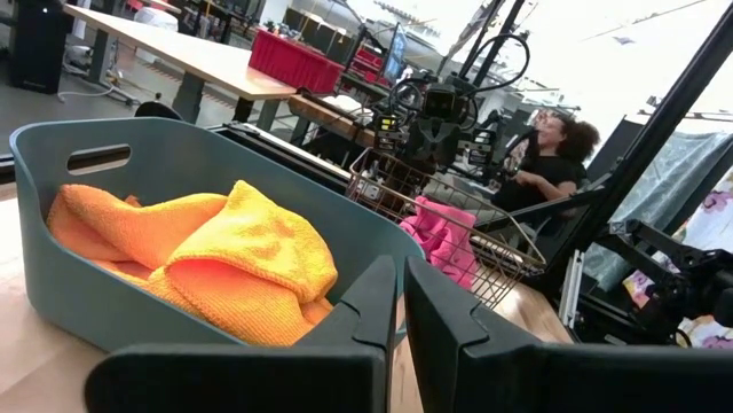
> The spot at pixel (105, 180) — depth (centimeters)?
It's 30.9 cm away.
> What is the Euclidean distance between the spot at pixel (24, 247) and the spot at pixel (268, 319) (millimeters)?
I get 160 mm.
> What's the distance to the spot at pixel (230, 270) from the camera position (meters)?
Looks like 0.238 m.
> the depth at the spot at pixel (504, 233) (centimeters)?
That's 74.8 cm.
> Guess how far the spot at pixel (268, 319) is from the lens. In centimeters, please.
Maybe 22.7 cm.
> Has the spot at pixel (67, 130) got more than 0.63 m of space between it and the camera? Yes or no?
No
